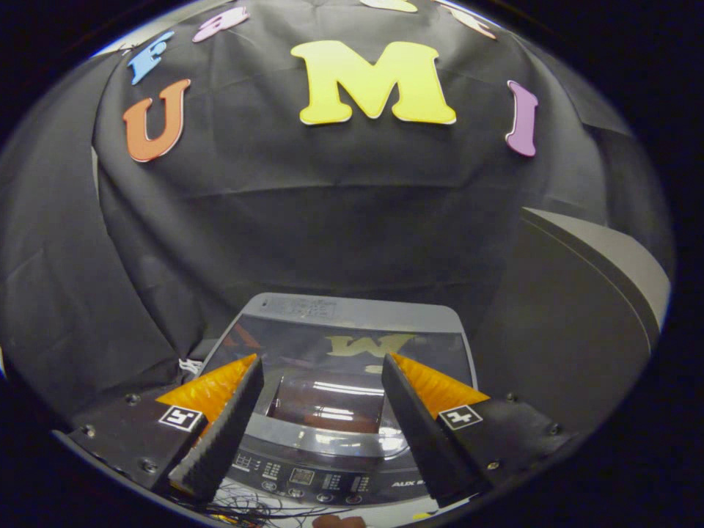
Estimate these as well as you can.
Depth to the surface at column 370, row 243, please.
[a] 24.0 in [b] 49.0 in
[a]

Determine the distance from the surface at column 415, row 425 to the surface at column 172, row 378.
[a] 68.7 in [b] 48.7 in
[b]

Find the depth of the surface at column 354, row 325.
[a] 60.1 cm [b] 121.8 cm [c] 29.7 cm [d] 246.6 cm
[c]

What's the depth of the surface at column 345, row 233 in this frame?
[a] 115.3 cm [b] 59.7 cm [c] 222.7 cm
[b]

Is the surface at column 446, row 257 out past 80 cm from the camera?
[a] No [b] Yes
[a]

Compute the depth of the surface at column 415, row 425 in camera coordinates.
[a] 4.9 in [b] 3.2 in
[b]

